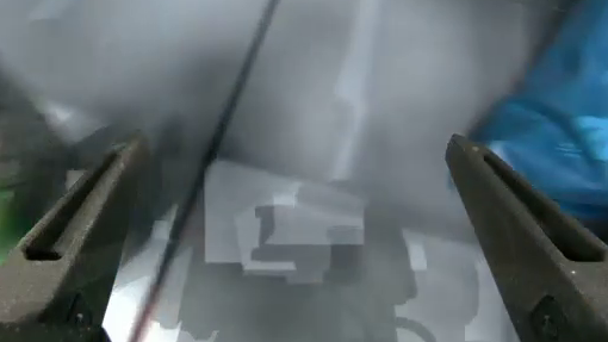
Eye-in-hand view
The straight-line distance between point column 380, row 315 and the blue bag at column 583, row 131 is 4.3 inches.
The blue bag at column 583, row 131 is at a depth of 6.4 inches.
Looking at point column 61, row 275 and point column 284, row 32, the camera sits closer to point column 61, row 275.
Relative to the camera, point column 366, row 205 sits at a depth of 7.4 inches.
